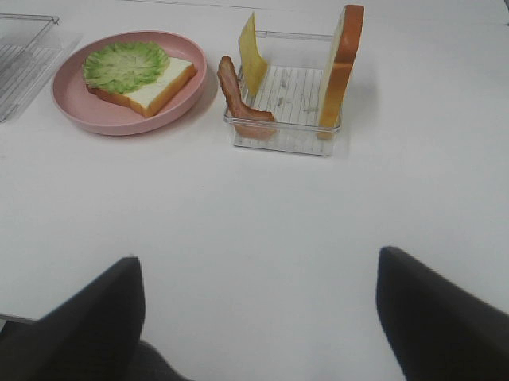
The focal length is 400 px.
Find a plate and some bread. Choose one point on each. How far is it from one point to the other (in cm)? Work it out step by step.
Plate: pixel (92, 114), depth: about 52.0 cm
Bread: pixel (335, 77), depth: about 41.8 cm
Offset across the image: about 29.6 cm
Depth offset = 52.0 - 41.8 = 10.2 cm
Straight-line distance = sqrt(offset across the image^2 + depth offset^2) = sqrt(29.6^2 + 10.2^2) = 31.3 cm
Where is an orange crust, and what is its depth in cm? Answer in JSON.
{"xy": [117, 98], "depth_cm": 52.2}
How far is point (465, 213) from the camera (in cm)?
41.2
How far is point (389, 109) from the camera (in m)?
0.519
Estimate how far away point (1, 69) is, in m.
0.580
